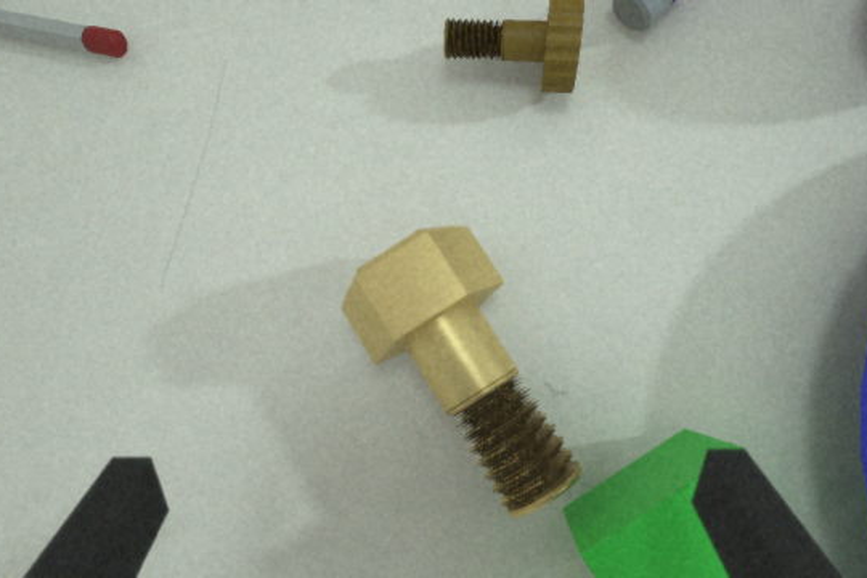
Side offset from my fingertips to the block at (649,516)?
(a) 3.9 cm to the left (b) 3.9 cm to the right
(b) 3.9 cm to the right
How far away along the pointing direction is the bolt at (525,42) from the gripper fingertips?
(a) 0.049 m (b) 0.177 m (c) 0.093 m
(c) 0.093 m
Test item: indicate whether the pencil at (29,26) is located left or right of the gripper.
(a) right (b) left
(b) left
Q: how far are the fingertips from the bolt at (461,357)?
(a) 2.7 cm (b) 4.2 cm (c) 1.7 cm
(b) 4.2 cm
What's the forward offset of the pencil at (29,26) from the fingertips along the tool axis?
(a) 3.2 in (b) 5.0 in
(b) 5.0 in
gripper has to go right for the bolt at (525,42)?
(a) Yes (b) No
(a) Yes
